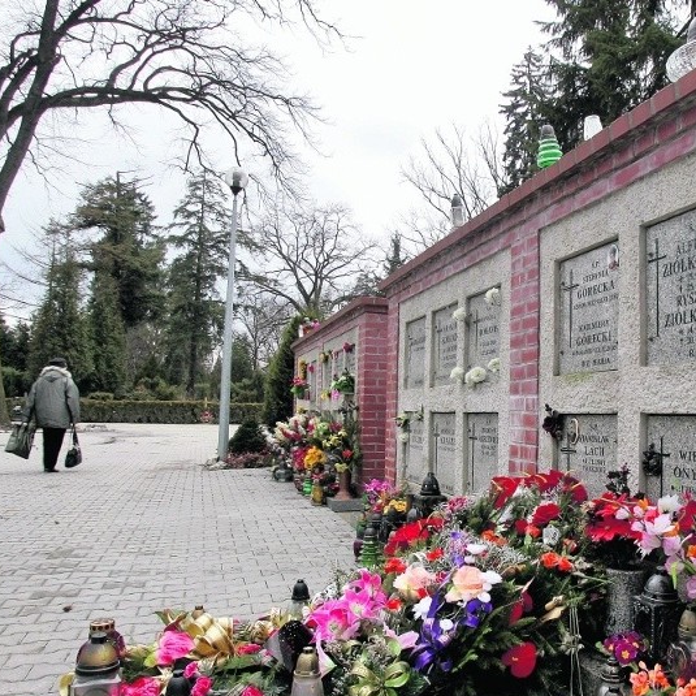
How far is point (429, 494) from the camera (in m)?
4.410
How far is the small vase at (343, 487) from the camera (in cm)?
760.2
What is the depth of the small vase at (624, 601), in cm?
252.7
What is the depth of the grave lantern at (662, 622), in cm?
225.4
